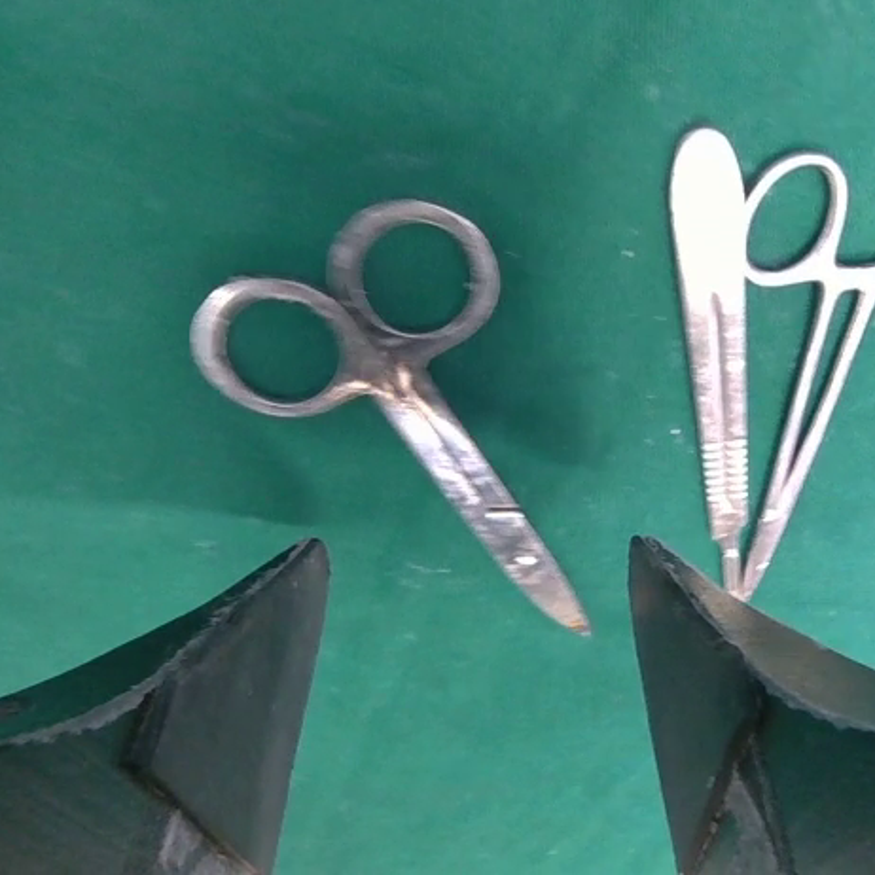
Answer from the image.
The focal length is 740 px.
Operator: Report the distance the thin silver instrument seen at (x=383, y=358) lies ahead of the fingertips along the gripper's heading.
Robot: 20mm
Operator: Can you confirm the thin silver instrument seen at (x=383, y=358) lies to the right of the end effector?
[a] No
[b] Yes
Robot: [a] No
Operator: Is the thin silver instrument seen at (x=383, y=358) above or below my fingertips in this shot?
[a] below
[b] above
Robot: [b] above
